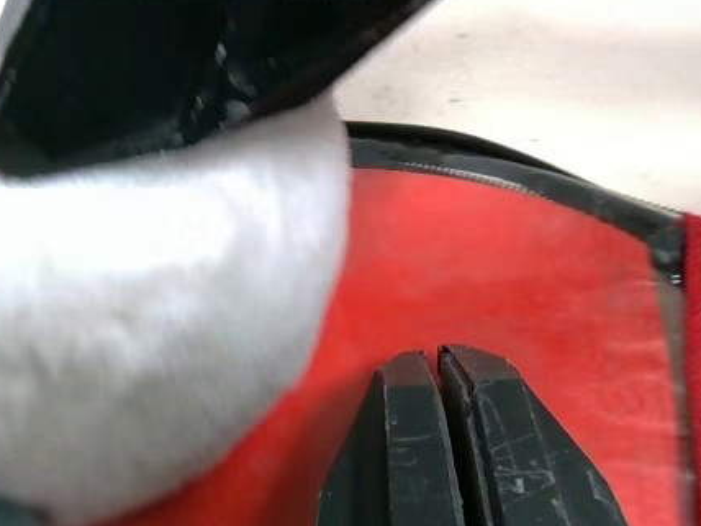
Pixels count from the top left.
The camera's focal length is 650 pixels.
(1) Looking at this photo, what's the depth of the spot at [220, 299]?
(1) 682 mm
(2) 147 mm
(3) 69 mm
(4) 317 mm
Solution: (3) 69 mm
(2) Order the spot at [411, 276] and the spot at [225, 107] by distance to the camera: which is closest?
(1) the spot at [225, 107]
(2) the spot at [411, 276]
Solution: (1) the spot at [225, 107]
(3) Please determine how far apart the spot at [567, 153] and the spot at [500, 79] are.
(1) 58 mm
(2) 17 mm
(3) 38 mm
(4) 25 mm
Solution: (3) 38 mm
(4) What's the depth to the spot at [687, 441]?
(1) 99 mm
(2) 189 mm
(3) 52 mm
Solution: (1) 99 mm
